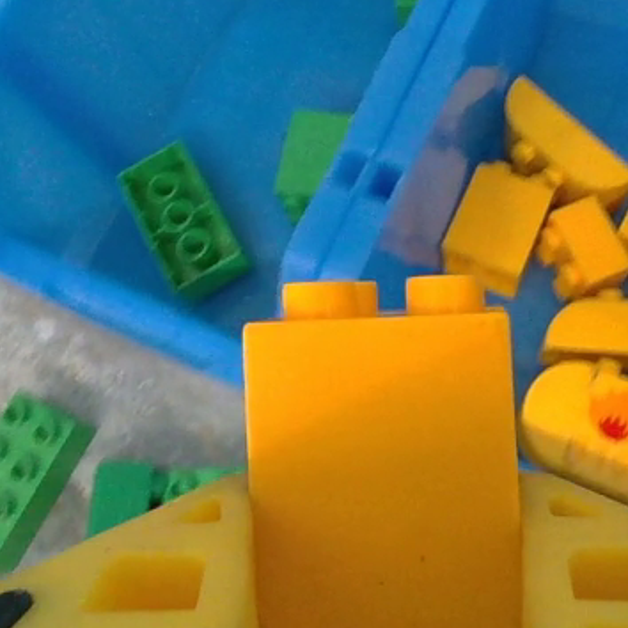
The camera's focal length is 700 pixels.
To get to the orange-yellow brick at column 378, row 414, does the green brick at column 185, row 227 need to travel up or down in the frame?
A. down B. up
A.
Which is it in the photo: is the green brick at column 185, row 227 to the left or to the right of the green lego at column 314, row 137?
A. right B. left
B.
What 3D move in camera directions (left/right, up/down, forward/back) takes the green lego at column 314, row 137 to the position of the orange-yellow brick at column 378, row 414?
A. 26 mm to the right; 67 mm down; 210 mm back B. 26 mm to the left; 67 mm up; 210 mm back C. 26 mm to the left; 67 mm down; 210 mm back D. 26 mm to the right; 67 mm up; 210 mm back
A.
